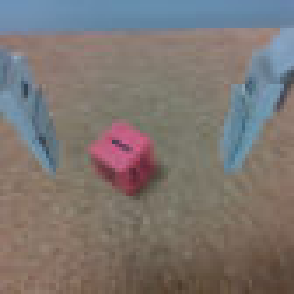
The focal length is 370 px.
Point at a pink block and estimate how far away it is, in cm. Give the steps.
Pixel: (124, 159)
Endpoints: (103, 134), (145, 176)
Span in pixels = √((145 − 103)² + (176 − 134)²) = 59 px
Real span ≈ 4.5 cm
Distance from the camera = focal length × real span ÷ span in pixels = 370 × 4.5 ÷ 59 = 28.2 cm
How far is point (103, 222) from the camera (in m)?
0.276
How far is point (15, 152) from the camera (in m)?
0.324
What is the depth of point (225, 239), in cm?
26.0
